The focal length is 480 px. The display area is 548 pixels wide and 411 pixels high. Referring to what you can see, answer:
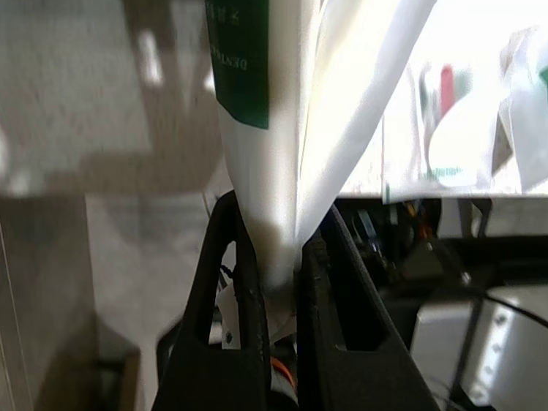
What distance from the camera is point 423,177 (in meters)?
0.303

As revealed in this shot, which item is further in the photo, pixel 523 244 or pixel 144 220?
pixel 144 220

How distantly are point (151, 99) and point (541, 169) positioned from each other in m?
0.222

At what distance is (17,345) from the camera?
0.658 metres

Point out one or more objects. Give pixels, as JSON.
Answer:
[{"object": "long packet", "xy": [263, 66]}]

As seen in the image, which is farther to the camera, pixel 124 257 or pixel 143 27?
pixel 124 257

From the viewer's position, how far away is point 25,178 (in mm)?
261

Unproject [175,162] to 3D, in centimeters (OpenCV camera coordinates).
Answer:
(-5.8, -2.5, 27.7)

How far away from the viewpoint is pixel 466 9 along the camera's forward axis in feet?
0.922

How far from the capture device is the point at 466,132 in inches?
11.84

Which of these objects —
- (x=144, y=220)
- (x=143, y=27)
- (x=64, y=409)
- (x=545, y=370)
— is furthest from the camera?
(x=144, y=220)

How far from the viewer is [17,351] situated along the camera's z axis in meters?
0.651

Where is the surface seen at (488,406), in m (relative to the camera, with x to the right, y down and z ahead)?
(0.224, 0.212, 0.509)

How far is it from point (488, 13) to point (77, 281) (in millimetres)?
982

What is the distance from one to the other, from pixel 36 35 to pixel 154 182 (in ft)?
0.322

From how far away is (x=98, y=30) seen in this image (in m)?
0.245

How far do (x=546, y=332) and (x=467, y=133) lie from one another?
0.232 meters

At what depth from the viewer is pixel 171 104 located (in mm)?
265
